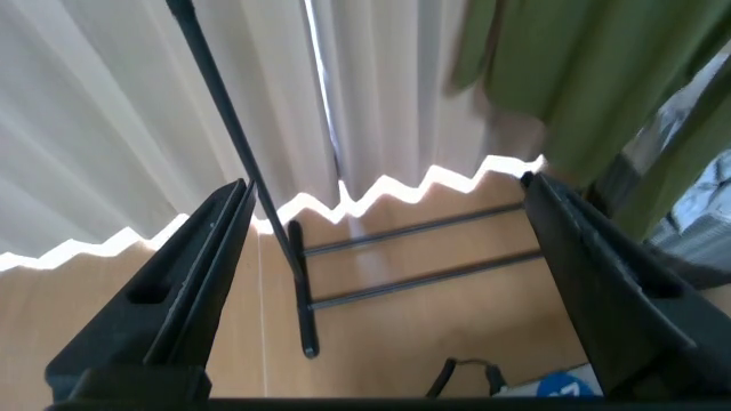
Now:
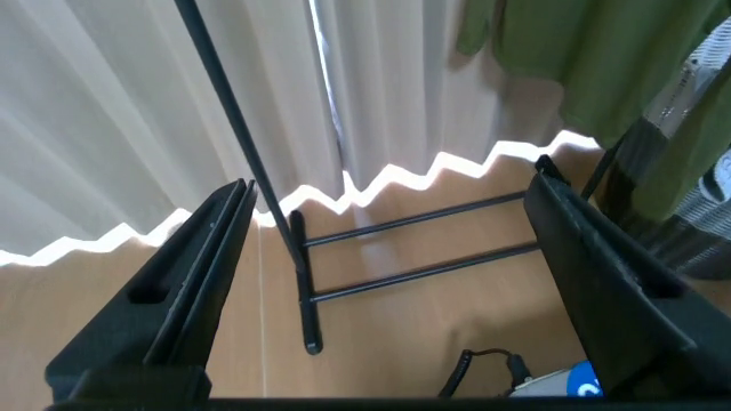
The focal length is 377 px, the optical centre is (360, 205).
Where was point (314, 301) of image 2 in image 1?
[311, 309]
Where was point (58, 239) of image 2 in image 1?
[64, 241]
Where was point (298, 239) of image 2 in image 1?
[296, 248]
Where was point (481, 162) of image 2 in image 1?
[470, 176]
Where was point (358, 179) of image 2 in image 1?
[353, 190]
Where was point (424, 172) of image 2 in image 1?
[416, 185]
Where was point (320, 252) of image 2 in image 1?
[317, 261]
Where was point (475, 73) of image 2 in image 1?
[467, 102]
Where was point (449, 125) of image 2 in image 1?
[441, 142]
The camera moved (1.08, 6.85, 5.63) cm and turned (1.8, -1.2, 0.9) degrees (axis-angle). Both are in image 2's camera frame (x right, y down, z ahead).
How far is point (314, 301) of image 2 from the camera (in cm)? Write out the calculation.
Match in image 1: (311, 309)
Lens distortion: small
Without the rotation = (311, 309) rotated by (-1.8, 1.2, -0.9) degrees = (320, 322)
Parallax in y = 322 − 301 = 21 px
Pixels from centre = 322 − 205 = 117 px
Depth = (focal length × move down − pixels from centre × move ahead) ÷ parallax = (377 × 6.85 − 117 × 5.63) ÷ 21 = (2582.45 − 658.71) ÷ 21 = 1923.74 ÷ 21 = 91.6 cm
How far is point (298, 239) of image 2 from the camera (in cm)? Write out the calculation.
Match in image 1: (296, 248)
Lens distortion: small
Without the rotation = (296, 248) rotated by (-1.8, 1.2, -0.9) degrees = (305, 261)
Parallax in y = 261 − 239 = 22 px
Pixels from centre = 261 − 205 = 56 px
Depth = (focal length × move down − pixels from centre × move ahead) ÷ parallax = (377 × 6.85 − 56 × 5.63) ÷ 22 = (2582.45 − 315.28) ÷ 22 = 2267.17 ÷ 22 = 103.1 cm
